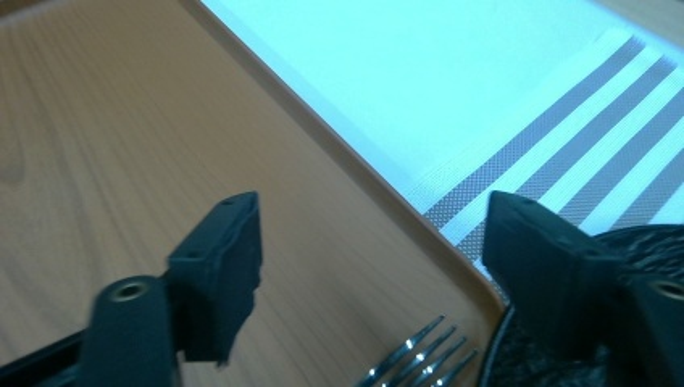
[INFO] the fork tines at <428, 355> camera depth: 15.0 centimetres
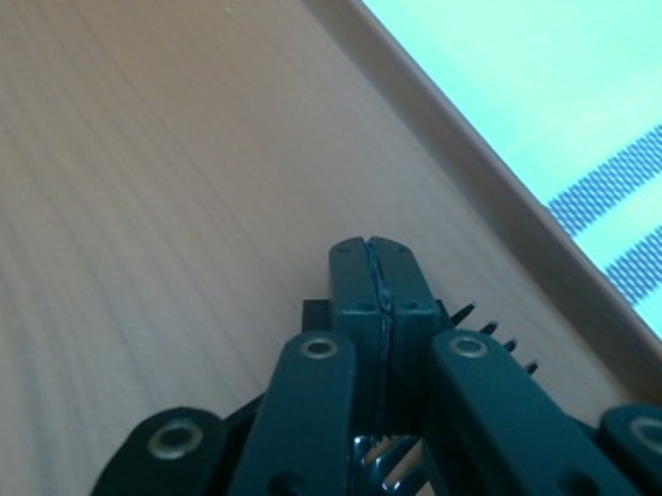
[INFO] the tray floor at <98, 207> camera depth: 12.0 centimetres
